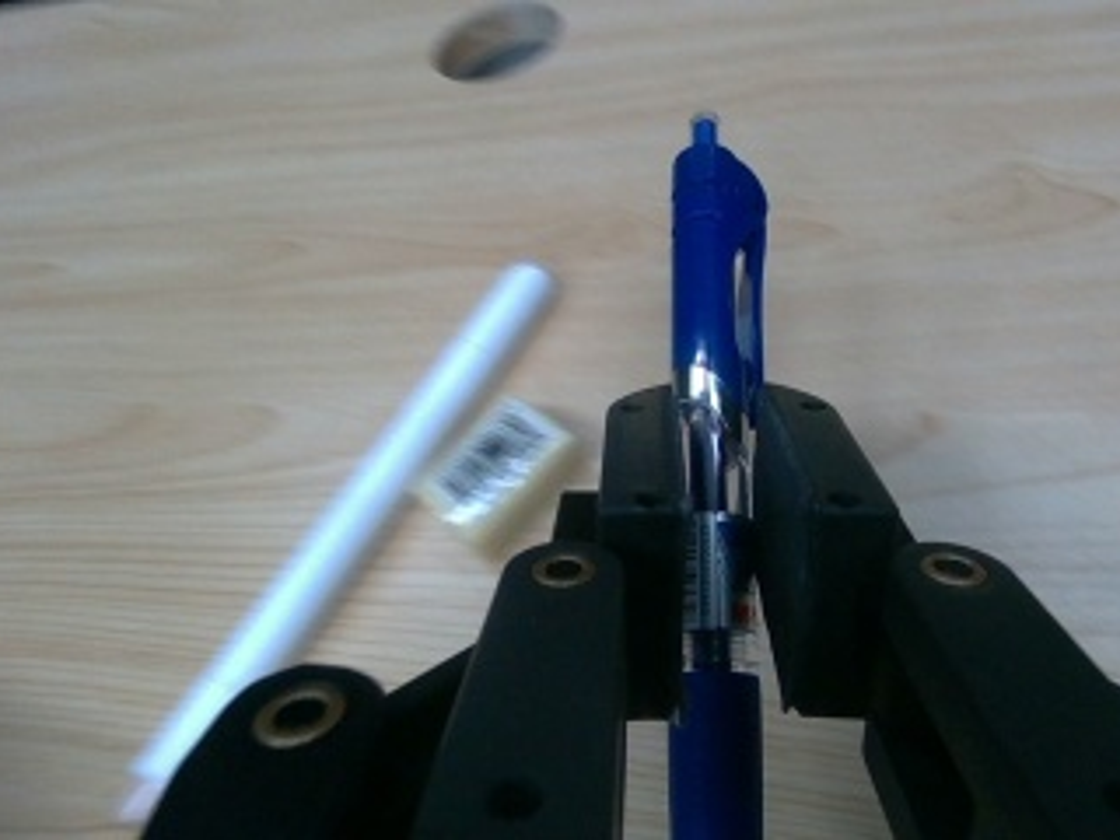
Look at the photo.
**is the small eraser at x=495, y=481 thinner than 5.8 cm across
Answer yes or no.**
yes

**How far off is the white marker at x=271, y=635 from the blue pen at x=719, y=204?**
12.6 cm

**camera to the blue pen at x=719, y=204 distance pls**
13.6 cm

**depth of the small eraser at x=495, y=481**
16.3 cm

